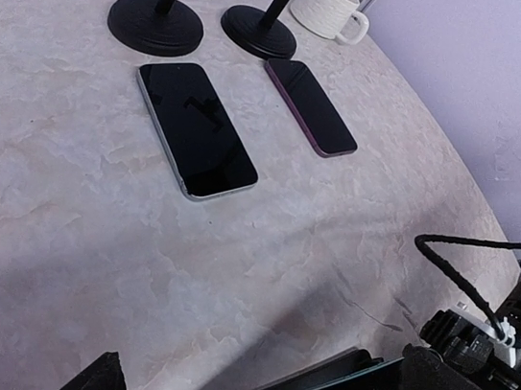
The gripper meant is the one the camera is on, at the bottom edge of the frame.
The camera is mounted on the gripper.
To line the tool tip up with the stand @ (154, 24), do you move up or down in the image? Up
Say whether the arm needs to shift left or right to align with the stand @ (154, 24). Left
do i go right to grab the phone @ (210, 160)? (Y/N) N
How far from the camera would you say the phone @ (210, 160) is (mm)? 275 mm
What's the distance from my viewpoint to the stand @ (154, 24) (mm)? 312 mm
